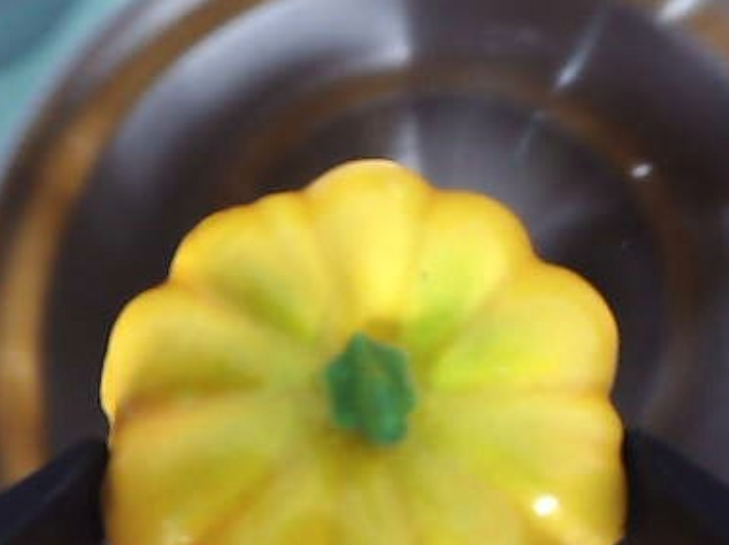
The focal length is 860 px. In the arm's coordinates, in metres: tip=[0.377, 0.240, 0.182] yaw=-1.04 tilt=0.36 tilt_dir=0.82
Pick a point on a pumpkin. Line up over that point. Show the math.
Pumpkin: at (366, 442)
Going straight down, the gripper lands at: (368, 464)
Gap right in the image ≈ 0.001 m
Gap up in the image ≈ 0.008 m
Image right, in the arm's axes = (cos(yaw), sin(yaw)) = (cos(-1.04), sin(-1.04)) = (0.506, -0.862)
Image up, in the arm's axes = (-sin(yaw), cos(yaw)) = (0.862, 0.506)
Move = gap right · image right + gap up · image up = 0.001 · (0.506, -0.862) + 0.008 · (0.862, 0.506) = (0.007, 0.003) m
Target = tip + move = (0.377, 0.240) + (0.007, 0.003) = (0.384, 0.243) m
Distance to move = √(0.007² + 0.003²) = 0.008 m
Lined up to begin with (within 0.02 m)? 0.008 < 0.02, so yes
